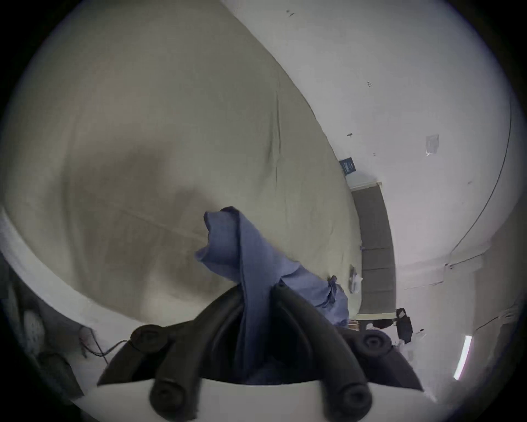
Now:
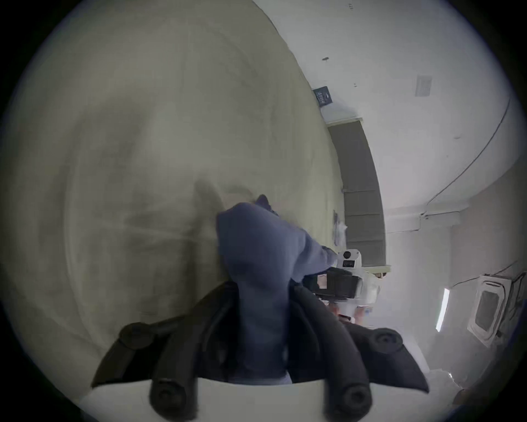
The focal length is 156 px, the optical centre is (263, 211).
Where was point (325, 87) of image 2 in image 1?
[350, 158]
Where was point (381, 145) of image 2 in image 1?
[401, 203]
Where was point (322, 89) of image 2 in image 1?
[347, 160]
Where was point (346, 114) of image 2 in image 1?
[368, 180]
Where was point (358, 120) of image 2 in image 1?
[378, 184]
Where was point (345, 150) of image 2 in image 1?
[365, 213]
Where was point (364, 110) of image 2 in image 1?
[383, 174]
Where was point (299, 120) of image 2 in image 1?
[323, 204]
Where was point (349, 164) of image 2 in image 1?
[367, 225]
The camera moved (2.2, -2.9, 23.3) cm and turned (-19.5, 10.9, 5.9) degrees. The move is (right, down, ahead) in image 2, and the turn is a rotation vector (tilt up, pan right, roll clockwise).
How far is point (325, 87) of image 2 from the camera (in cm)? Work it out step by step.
In image 1: (350, 158)
Lens distortion: too large to triangulate
Depth ≈ 81.7 cm
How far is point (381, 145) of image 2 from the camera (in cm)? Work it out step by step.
In image 1: (401, 203)
Lens distortion: too large to triangulate
Depth ≈ 129.5 cm
